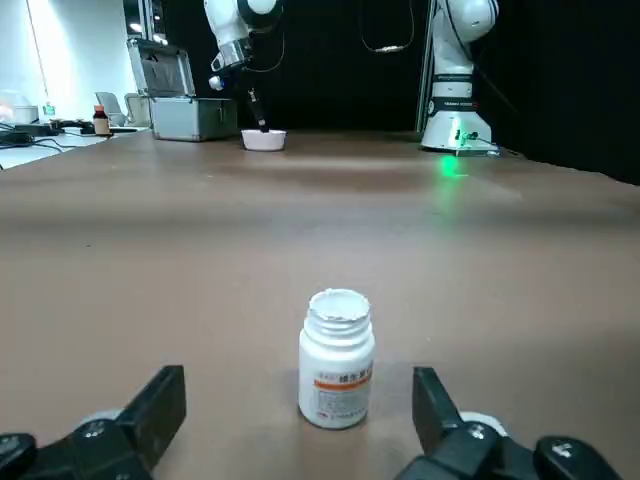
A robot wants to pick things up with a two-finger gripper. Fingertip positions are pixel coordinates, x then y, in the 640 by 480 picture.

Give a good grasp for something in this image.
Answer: [[274, 360], [396, 368]]

